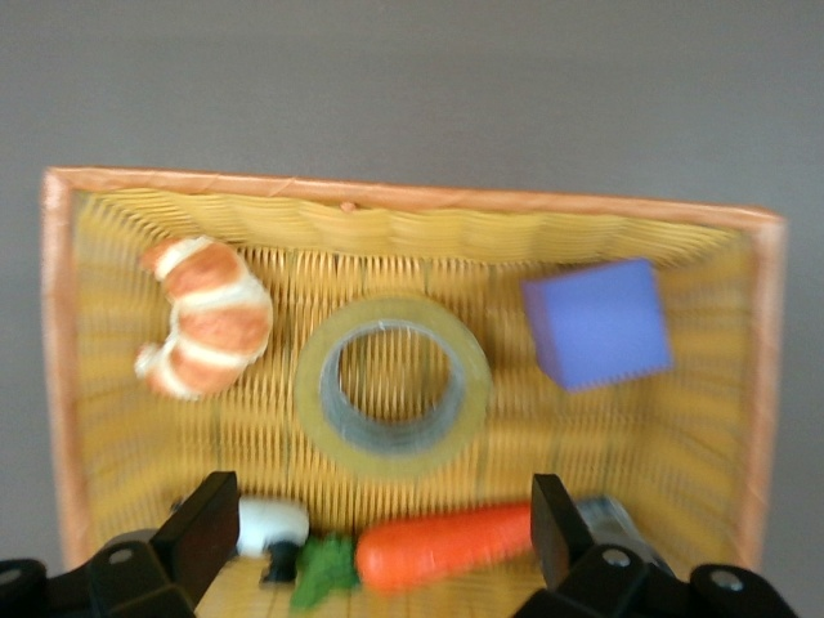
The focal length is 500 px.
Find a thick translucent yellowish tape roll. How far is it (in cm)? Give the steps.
Position in the image: (374, 447)
Opposite edges: (295, 387), (491, 387)
Size in the image = 491 − 295 = 196 px
Real size ≈ 11.3 cm
Depth = focal length × real size / size in the image = 500 × 11.3 / 196 = 28.8 cm
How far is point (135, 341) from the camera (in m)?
0.31
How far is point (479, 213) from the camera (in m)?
0.27
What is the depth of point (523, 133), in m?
0.32
